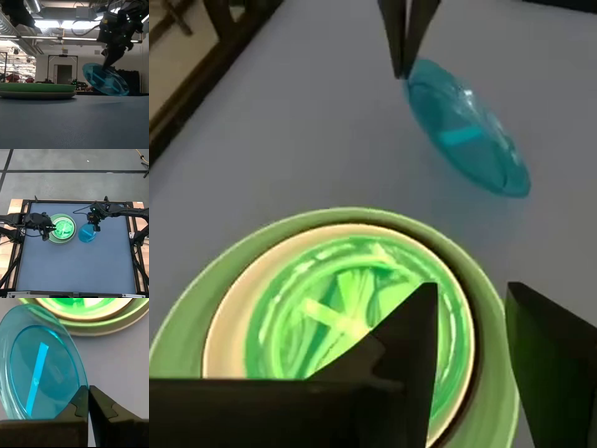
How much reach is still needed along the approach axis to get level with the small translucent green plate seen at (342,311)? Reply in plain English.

Roughly 175 millimetres.

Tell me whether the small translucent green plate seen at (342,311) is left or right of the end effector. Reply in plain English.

The small translucent green plate seen at (342,311)? left.

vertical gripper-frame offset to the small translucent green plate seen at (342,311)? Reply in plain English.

Estimate: 113 millimetres down.

